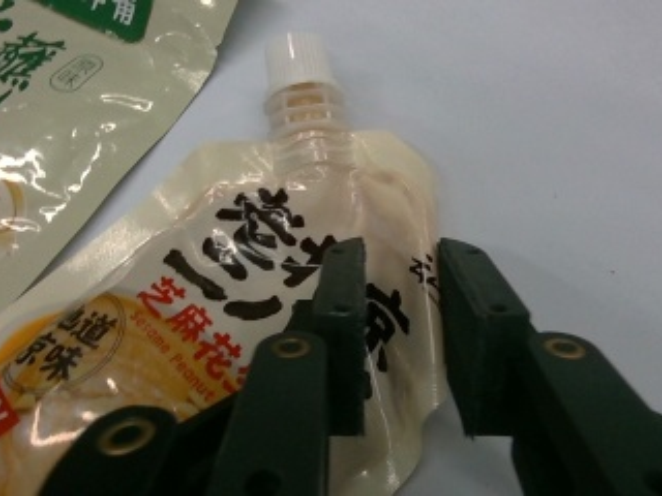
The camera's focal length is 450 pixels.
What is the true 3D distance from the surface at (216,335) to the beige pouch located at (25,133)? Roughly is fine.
0.09 meters
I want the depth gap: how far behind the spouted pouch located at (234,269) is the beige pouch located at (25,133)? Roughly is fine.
0.04 meters
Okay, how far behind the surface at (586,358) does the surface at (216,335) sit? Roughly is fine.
0.02 meters
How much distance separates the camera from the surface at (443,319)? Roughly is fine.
0.08 meters
